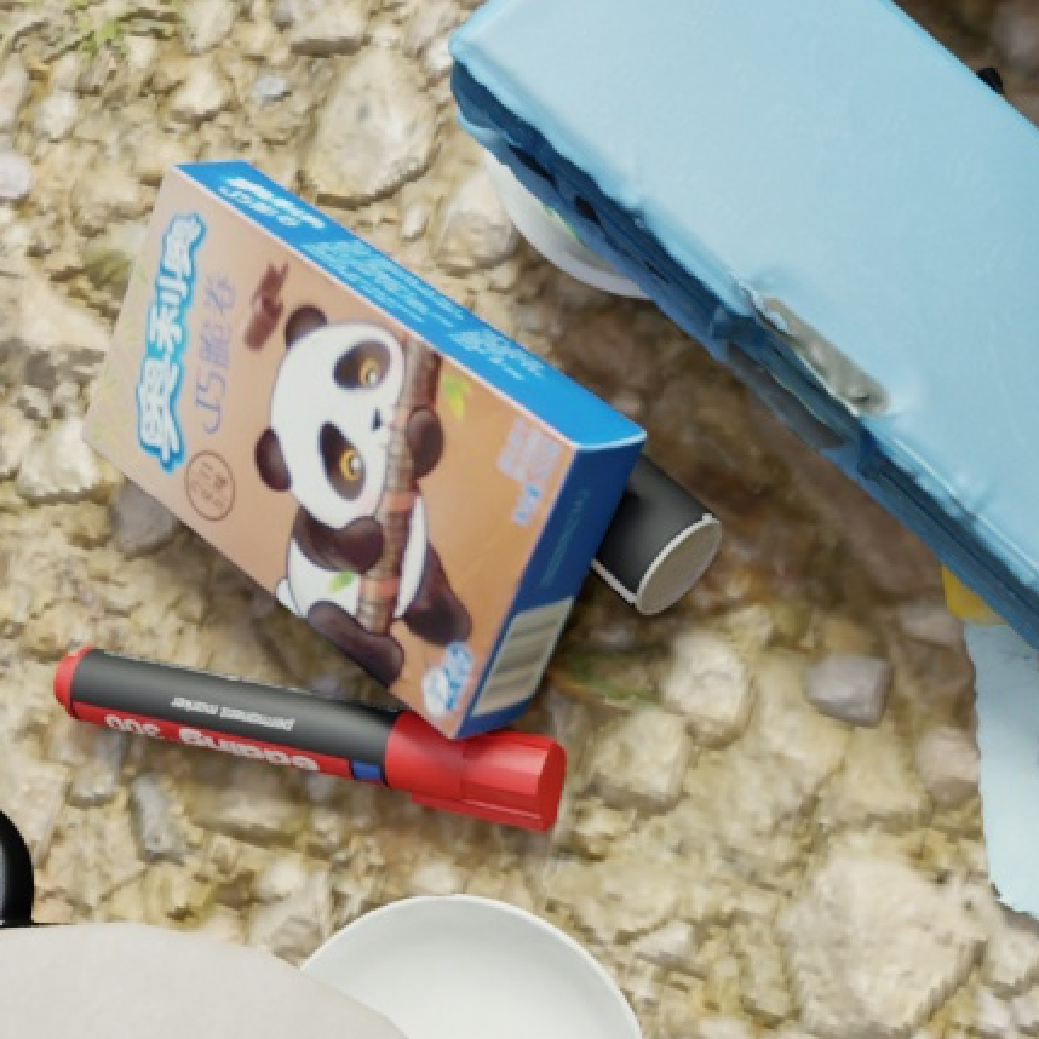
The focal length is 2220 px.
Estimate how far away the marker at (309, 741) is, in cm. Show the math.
Opposite edges: (52, 686), (563, 789)
Actual size parallel to the image plane ≈ 13.8 cm
Size in pixels = √((563 - 52)² + (789 - 686)²) = 521 px
Depth = focal length · actual size / size in pixels = 2220 · 13.8 / 521 = 58.8 cm
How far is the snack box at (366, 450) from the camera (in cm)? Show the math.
Opposite edges: (126, 290), (578, 596)
Actual size parallel to the image plane ≈ 14.2 cm
Size in pixels = √((578 - 126)² + (596 - 290)²) = 546 px
Depth = focal length · actual size / size in pixels = 2220 · 14.2 / 546 = 57.7 cm
